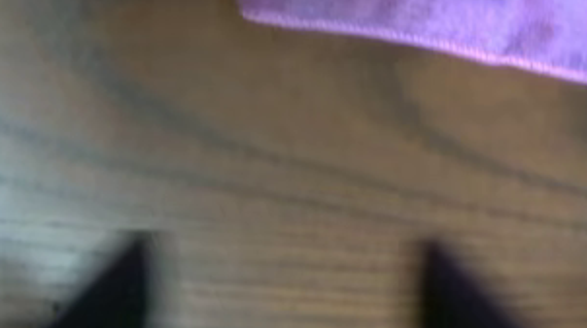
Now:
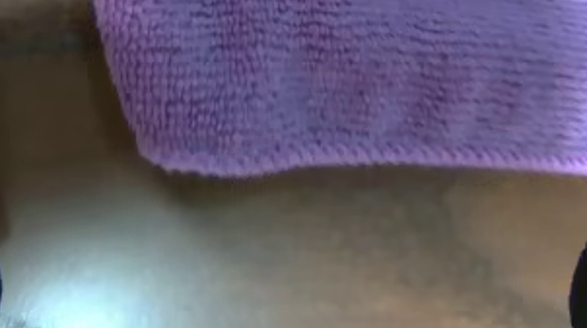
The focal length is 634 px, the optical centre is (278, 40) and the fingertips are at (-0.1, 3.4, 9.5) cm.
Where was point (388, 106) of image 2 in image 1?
[365, 3]
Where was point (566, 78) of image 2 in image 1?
[460, 0]
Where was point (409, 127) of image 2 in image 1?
[375, 16]
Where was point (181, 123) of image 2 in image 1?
out of view
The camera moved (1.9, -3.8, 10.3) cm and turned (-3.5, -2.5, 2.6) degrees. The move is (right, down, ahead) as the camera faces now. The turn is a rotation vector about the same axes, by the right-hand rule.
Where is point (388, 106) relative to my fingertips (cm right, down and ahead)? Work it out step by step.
Match in image 1: (365, 3)
Lens distortion: small
Without the rotation = (365, 3) rotated by (3.5, 2.5, -2.6) degrees = (391, -41)
Disparity in y = -41 - 106 = -147 px
Pixels from centre = -41 - 40 = -81 px
Depth = (focal length · move down - pixels from centre · move ahead) / disparity = (634 · (-3.8) - (-81) · 10.3) / (-147) = (-2409.2 - (-834.3)) / (-147) = -1574.9 / (-147) = 10.7 cm
Right of the camera = (x - centre x) · depth / focal length = (388 - 278) · 10.7 / 634 = 1.9 cm
Down from the camera = (y - centre y) · depth / focal length = (106 - 40) · 10.7 / 634 = 1.1 cm
From the fingertips = (right, down, depth) - fingertips = (1.9, 1.1, 10.7) - (-0.1, 3.4, 9.5) = (2.0, -2.3, 1.2) cm
Would closing now pinch that exact spot? no
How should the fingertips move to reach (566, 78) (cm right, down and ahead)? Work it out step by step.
Match in image 1: (460, 0)
Lens distortion: small
Without the rotation = (460, 0) rotated by (3.5, 2.5, -2.6) degrees = (489, -49)
Disparity in y = -49 - 78 = -127 px
Pixels from centre = -49 - 40 = -89 px
Depth = (focal length · move down - pixels from centre · move ahead) / disparity = (634 · (-3.8) - (-89) · 10.3) / (-127) = (-2409.2 - (-916.7)) / (-127) = -1492.5 / (-127) = 11.8 cm
Right of the camera = (x - centre x) · depth / focal length = (566 - 278) · 11.8 / 634 = 5.4 cm
Down from the camera = (y - centre y) · depth / focal length = (78 - 40) · 11.8 / 634 = 0.7 cm
From the fingertips = (right, down, depth) - fingertips = (5.4, 0.7, 11.8) - (-0.1, 3.4, 9.5) = (5.5, -2.7, 2.3) cm
Would closing now pinch that exact spot? no
